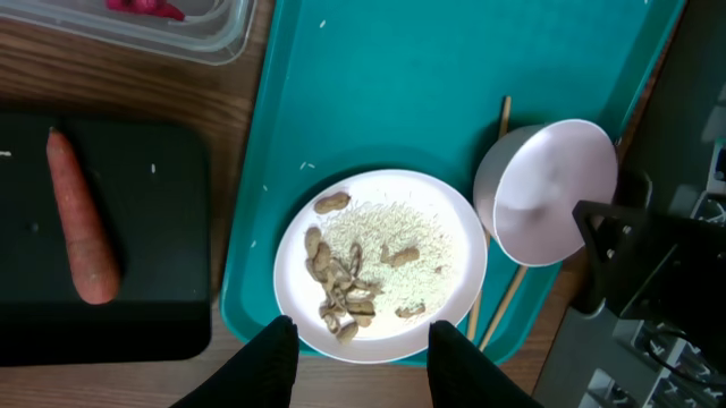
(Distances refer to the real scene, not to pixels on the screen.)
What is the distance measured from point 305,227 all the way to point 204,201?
8.1 centimetres

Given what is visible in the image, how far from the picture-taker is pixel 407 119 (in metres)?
0.30

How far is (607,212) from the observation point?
27.8cm

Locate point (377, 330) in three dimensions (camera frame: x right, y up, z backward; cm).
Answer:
(1.3, -12.0, -35.1)

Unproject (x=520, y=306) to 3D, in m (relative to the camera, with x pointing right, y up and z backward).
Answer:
(0.160, -0.105, -0.376)

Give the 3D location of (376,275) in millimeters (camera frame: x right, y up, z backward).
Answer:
(10, -61, -318)

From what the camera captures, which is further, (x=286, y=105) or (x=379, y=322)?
(x=379, y=322)

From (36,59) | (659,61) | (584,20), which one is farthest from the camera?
(659,61)

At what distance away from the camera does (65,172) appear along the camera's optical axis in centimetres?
24.9

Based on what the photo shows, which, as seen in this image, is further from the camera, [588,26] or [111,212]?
[588,26]

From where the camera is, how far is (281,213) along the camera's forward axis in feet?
0.99

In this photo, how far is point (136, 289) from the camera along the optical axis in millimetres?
299

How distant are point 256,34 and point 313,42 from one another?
4.0 cm

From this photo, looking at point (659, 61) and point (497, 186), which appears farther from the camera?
point (659, 61)

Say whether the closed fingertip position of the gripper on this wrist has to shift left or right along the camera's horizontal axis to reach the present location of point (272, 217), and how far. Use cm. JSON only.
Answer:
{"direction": "left", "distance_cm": 7.3}

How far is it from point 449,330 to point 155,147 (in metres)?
0.26

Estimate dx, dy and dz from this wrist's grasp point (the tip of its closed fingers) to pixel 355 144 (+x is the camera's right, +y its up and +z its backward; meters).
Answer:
(-0.006, 0.082, -0.200)

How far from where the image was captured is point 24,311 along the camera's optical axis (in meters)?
0.29

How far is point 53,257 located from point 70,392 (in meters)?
0.14

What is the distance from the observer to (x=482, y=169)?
0.31 metres

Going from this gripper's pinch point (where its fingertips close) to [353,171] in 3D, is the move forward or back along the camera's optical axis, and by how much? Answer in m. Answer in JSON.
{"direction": "forward", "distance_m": 0.206}

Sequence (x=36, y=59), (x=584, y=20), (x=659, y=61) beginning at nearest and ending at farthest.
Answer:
(x=36, y=59) → (x=584, y=20) → (x=659, y=61)

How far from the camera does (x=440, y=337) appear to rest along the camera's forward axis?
0.270ft

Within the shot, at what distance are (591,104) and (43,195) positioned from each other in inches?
17.46

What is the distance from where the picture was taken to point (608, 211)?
10.89 inches

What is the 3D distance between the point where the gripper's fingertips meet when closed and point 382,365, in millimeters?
312

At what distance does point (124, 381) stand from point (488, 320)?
1.151ft
